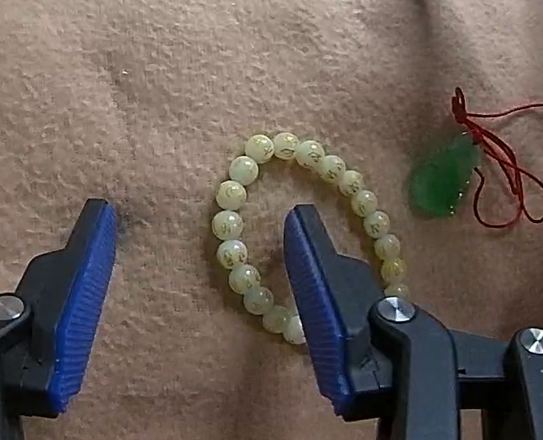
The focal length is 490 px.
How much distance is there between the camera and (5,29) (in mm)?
111

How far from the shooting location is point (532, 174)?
0.170 meters

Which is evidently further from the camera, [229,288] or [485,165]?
[485,165]

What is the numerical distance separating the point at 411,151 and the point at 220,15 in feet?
0.238

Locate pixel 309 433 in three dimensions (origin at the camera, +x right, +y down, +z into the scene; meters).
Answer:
(0.013, 0.062, 0.133)

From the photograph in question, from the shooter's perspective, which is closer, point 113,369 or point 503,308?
point 113,369

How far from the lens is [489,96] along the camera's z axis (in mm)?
166

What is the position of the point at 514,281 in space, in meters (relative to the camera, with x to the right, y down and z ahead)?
(0.088, 0.027, 0.163)

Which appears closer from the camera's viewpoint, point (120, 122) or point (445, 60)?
point (120, 122)

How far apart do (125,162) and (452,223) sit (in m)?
0.103

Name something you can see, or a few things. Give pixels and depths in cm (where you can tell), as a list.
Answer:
- pale bead bracelet (229, 225)
- jade pendant (445, 182): 15.1 cm

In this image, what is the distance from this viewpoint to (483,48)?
16.8cm

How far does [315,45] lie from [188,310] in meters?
0.085

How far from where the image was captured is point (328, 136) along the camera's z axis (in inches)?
5.56

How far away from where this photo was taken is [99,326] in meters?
0.116

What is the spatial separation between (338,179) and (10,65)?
0.095 m

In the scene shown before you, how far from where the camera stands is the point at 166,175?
0.124 m

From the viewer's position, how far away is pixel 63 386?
0.071 metres
